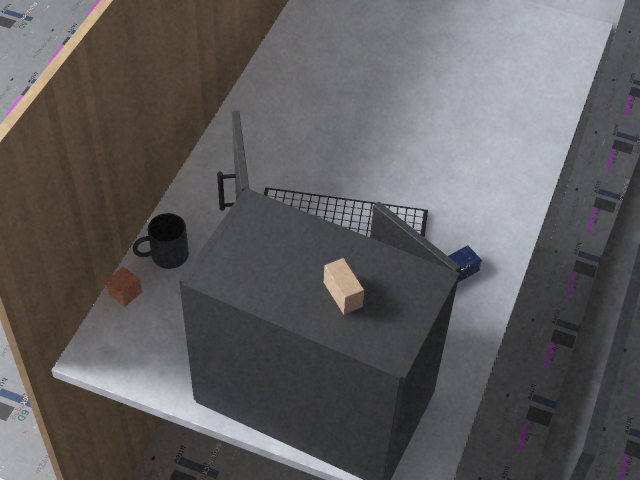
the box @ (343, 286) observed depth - 1.76 metres
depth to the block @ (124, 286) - 2.22 metres
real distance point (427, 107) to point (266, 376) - 0.96 metres
